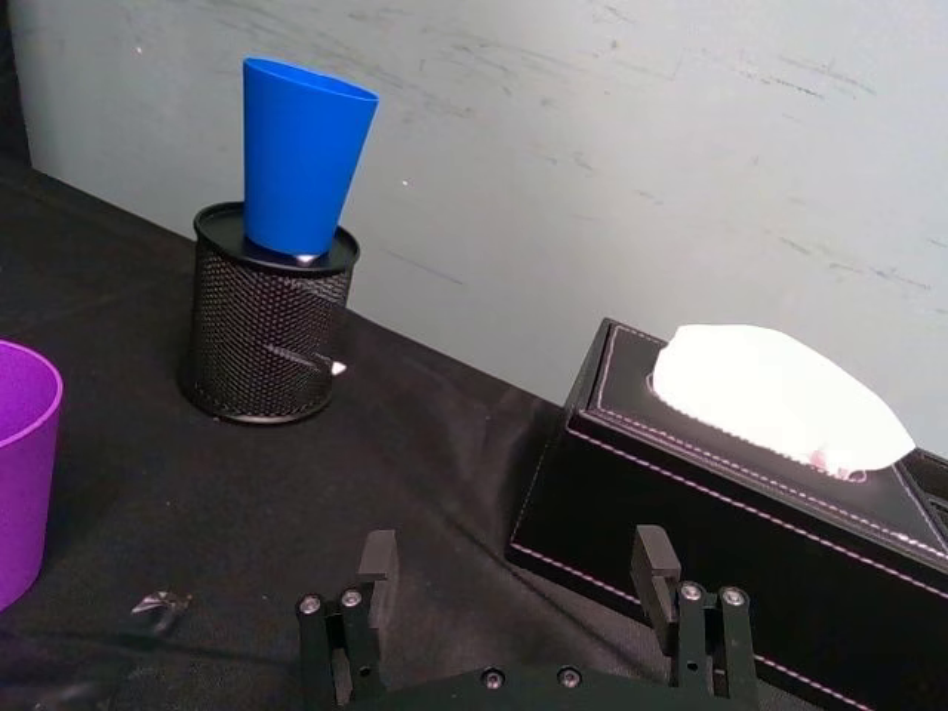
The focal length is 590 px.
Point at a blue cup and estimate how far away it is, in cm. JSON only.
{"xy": [302, 154], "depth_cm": 26.2}
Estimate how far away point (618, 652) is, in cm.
25.4
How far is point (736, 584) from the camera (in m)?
0.246
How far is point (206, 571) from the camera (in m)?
0.234
